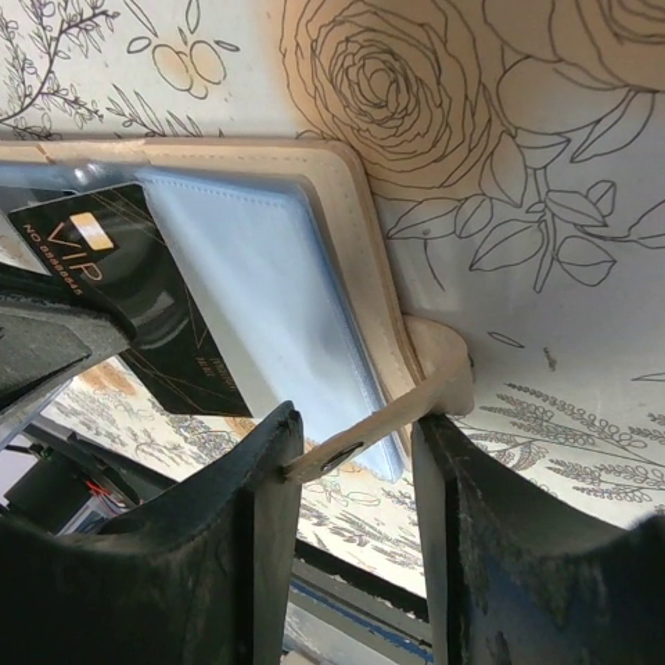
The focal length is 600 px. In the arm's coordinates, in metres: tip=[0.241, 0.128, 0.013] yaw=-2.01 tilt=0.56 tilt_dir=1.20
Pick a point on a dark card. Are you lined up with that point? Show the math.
Dark card: at (92, 232)
Spot straight below the gripper: (360, 407)
Error right in the image ≈ -0.087 m
Error up in the image ≈ 0.016 m
Image right, in the arm's axes = (cos(yaw), sin(yaw)) = (cos(-2.01), sin(-2.01)) = (-0.425, -0.905)
Image up, in the arm's axes = (-sin(yaw), cos(yaw)) = (0.905, -0.425)
Move = error right · image right + error up · image up = -0.087 · (-0.425, -0.905) + 0.016 · (0.905, -0.425) = (0.051, 0.072) m
Goal = tip + move = (0.241, 0.128) + (0.051, 0.072) = (0.292, 0.200) m
Distance to move = √(0.051² + 0.072²) = 0.088 m
Lined up (within 0.02 m)? 0.088 ≥ 0.02, so no
